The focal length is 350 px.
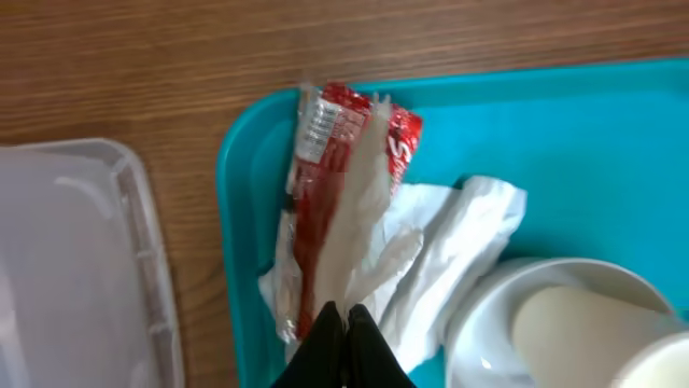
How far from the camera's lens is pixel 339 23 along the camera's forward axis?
0.202 metres

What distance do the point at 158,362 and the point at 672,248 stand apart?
324mm

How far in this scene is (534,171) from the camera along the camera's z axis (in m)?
0.207

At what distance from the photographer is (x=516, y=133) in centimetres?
20.4

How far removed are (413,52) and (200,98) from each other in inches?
5.05

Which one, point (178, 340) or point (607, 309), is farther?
point (178, 340)

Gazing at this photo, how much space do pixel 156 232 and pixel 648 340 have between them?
243mm

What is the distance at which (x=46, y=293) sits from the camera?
0.206m

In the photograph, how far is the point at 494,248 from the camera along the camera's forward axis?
190 millimetres

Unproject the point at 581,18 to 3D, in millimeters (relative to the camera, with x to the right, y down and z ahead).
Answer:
(137, -103, 202)

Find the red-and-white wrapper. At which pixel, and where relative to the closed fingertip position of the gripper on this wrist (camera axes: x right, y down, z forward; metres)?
(336,162), offset (-0.004, -0.050, 0.080)

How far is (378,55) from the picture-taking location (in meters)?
0.204

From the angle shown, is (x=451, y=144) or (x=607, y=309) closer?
(x=607, y=309)

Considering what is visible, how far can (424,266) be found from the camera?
0.186 meters

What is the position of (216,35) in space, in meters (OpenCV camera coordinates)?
(-0.076, -0.094, 0.203)

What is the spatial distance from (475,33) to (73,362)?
0.310 metres

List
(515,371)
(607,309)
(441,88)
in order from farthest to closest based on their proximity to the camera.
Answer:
(515,371), (441,88), (607,309)

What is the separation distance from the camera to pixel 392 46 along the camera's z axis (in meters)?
0.203
